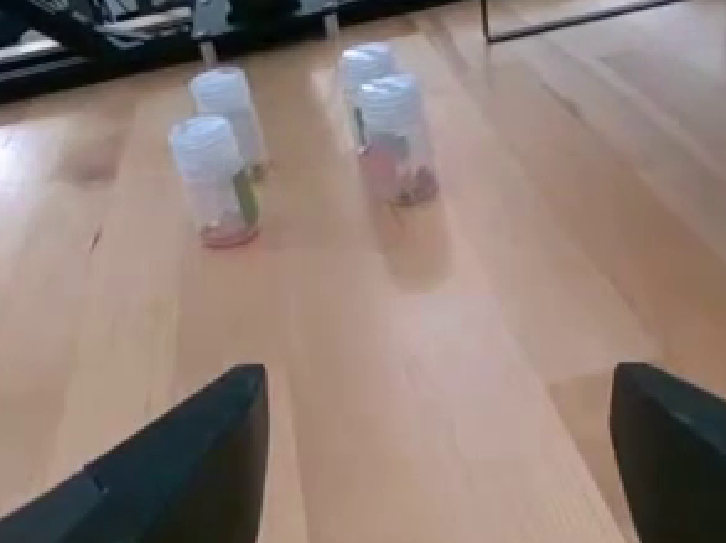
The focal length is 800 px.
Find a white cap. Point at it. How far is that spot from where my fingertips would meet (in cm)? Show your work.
Where the fingertips would meet: pixel (454, 399), depth ≈ 10.9 cm
White cap: pixel (209, 157), depth ≈ 39.5 cm
Ahead = object depth - fingertip depth = 39.5 - 10.9 = 28.6 cm
Right of the fingertips ≈ -9.3 cm
Down from the fingertips ≈ -7.1 cm
Total distance = √(ahead² + right² + down²) = √(28.6² + (-9.3)² + (-7.1)²) = 30.9 cm
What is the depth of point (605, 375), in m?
0.29
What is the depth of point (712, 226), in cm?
36.2
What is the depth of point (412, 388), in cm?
30.7
